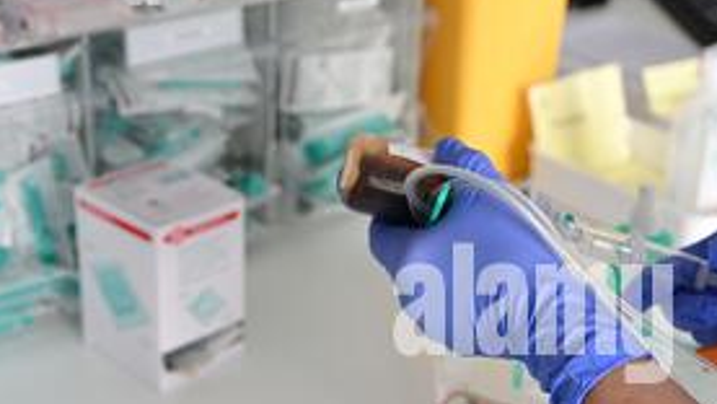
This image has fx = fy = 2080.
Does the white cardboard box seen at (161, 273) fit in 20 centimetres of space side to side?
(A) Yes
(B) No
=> A
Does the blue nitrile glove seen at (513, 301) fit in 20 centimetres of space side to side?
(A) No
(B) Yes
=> B
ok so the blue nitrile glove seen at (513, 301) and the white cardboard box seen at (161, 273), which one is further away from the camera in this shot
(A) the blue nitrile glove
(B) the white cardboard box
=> B
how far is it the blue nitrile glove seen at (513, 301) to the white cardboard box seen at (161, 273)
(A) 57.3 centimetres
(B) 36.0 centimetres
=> B
